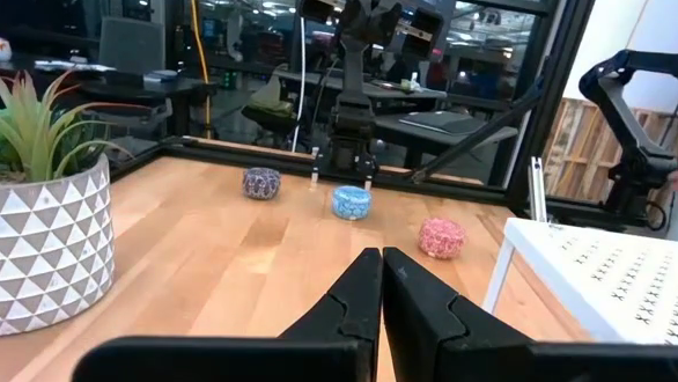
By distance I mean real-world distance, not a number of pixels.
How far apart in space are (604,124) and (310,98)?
3150 millimetres

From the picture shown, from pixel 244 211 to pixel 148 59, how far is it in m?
2.92

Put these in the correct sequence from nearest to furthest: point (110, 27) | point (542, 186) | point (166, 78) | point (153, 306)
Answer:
1. point (153, 306)
2. point (542, 186)
3. point (166, 78)
4. point (110, 27)

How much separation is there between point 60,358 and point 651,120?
167.43 inches

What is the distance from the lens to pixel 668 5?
9.647 ft

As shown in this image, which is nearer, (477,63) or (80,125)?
(80,125)

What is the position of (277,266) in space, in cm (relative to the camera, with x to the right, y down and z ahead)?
(-7.4, 9.1, 44.6)

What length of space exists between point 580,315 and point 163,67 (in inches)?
131.14

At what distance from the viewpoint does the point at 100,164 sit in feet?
1.06

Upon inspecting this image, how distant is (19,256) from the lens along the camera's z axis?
0.28m

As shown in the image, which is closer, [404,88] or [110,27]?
[404,88]

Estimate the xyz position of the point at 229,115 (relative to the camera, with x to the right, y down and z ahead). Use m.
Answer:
(-0.993, -0.687, 3.427)

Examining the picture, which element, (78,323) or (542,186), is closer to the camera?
(78,323)

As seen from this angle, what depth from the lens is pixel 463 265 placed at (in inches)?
20.38

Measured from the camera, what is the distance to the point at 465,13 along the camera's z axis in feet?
10.90

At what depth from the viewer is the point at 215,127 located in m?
3.44

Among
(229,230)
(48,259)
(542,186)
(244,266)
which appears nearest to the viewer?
(48,259)

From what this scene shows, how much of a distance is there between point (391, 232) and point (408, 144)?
1.954 feet

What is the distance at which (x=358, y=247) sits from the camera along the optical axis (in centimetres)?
52.3

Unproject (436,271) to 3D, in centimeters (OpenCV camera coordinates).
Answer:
(12.9, 10.6, 48.9)

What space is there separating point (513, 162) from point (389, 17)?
51.4 centimetres

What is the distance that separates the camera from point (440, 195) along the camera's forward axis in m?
0.78

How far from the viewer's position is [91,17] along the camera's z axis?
321.0 centimetres
